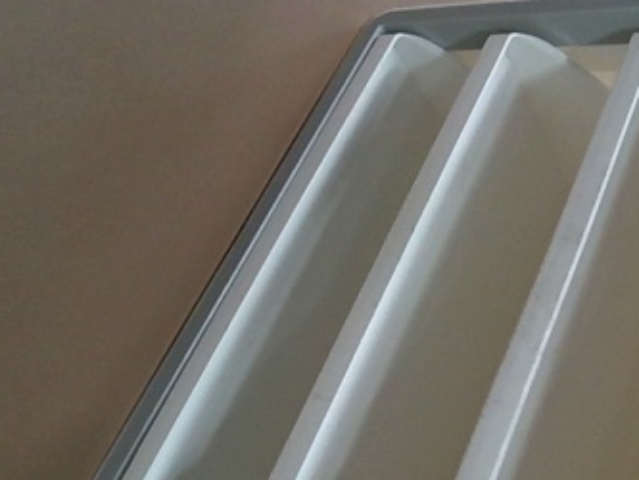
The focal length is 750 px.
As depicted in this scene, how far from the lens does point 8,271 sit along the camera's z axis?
270 mm

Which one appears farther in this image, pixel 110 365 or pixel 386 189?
pixel 386 189

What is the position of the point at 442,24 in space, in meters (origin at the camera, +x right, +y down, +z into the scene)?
(0.060, -0.104, 0.355)

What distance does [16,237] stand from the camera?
27.1cm

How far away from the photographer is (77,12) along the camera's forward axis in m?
0.28

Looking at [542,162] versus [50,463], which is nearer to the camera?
[50,463]

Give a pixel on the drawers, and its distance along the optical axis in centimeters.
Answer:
[553, 350], 23.8 centimeters

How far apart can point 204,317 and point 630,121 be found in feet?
0.63

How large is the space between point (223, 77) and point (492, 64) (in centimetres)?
11.6

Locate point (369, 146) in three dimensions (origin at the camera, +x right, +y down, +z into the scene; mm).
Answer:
(25, -44, 355)

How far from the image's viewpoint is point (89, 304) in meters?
0.29

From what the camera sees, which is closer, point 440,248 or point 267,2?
point 440,248

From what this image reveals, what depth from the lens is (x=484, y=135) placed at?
31.5 centimetres

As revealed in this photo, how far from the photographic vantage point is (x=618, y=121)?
0.27 meters

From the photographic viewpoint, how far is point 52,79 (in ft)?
0.90

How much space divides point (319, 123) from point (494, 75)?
88 millimetres

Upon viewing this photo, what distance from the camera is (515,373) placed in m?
0.23

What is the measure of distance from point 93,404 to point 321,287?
0.10 meters
